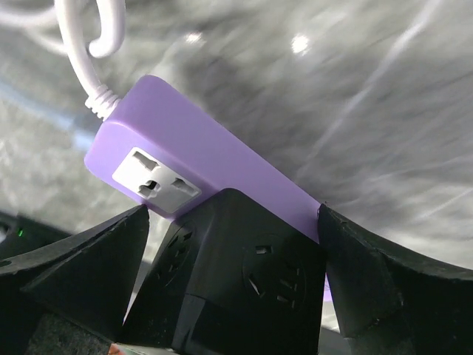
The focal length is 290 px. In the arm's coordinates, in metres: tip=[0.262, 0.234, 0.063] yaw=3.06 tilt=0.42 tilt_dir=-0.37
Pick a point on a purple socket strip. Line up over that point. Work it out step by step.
Purple socket strip: pixel (155, 120)
Spot straight below the gripper: (265, 154)
Offset right in the image ≈ -0.026 m
Offset up in the image ≈ 0.055 m
Image right, in the arm's axes = (cos(yaw), sin(yaw)) = (cos(3.06), sin(3.06)) = (-0.997, 0.082)
Image up, in the arm's axes = (-sin(yaw), cos(yaw)) = (-0.082, -0.997)
Move = offset right × image right + offset up × image up = -0.026 × (-0.997, 0.082) + 0.055 × (-0.082, -0.997) = (0.021, -0.057) m
Target = tip + move = (0.262, 0.234) + (0.021, -0.057) = (0.283, 0.177) m
Distance to move = √(0.021² + (-0.057)²) = 0.061 m
Lined up before the move (within 0.02 m)? 0.061 ≥ 0.02, so no
